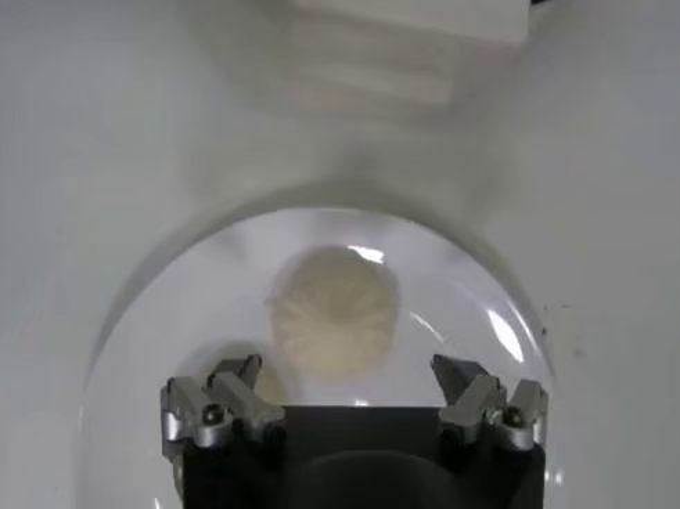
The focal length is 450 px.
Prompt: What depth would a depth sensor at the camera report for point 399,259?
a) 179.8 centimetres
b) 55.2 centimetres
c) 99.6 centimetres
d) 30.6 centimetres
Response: d)

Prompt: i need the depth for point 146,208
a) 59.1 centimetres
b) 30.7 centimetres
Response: b)

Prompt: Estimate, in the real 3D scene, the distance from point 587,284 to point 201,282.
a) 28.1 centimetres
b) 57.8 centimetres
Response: a)

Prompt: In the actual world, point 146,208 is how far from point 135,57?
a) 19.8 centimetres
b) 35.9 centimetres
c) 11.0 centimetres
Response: c)

